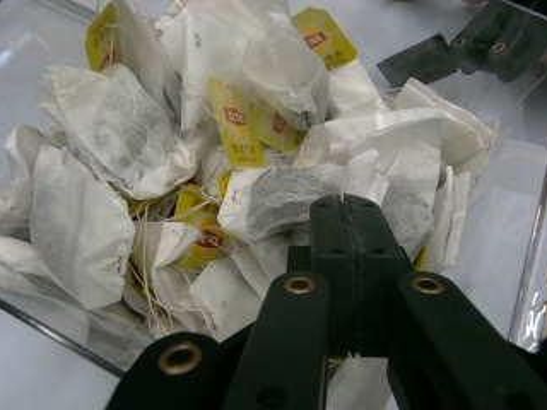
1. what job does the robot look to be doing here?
Probably picking tea bags from a clear bin.
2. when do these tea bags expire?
Can't tell the expiry date from this photo.
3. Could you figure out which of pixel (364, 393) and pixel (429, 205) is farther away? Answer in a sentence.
Pixel (429, 205) is the more distant one.
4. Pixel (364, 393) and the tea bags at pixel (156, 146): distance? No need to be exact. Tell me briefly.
Best guess: 4 in.
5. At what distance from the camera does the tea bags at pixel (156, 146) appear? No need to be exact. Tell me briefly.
About 5 in from the camera.
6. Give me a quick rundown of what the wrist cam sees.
A clear, see-through container holds a messy pile of white tea bags with strings and yellow-and-red tags. A black gripper with brass-coloured rings at its joints reaches in from the bottom of the view. Another dark mechanical part shows at the top right, over a pale surface.
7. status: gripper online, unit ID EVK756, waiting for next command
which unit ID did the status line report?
The reported unit ID is EVK756.
